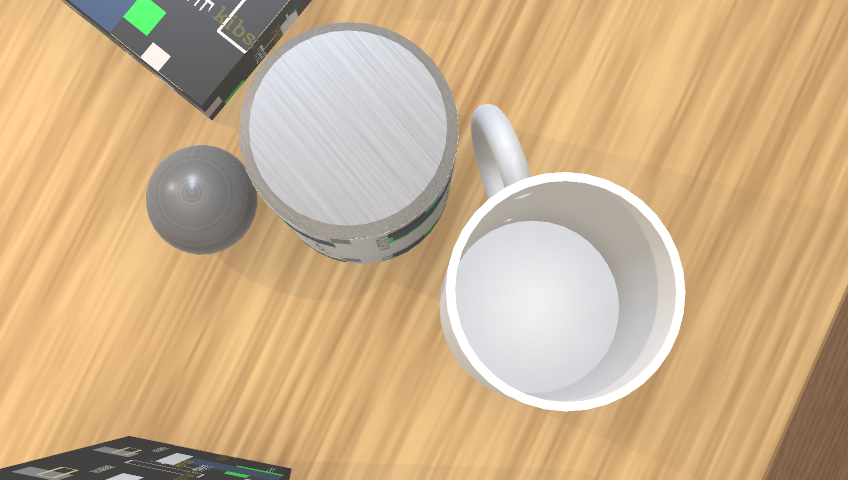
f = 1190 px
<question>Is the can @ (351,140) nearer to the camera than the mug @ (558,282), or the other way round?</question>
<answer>The can.</answer>
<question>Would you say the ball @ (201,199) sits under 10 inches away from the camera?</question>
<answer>No.</answer>
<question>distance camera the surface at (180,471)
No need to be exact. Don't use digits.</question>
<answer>Sixteen inches.</answer>
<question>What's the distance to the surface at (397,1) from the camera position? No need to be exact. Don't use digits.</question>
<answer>Twenty inches.</answer>
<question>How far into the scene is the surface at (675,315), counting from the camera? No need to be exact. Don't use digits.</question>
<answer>Fifteen inches.</answer>
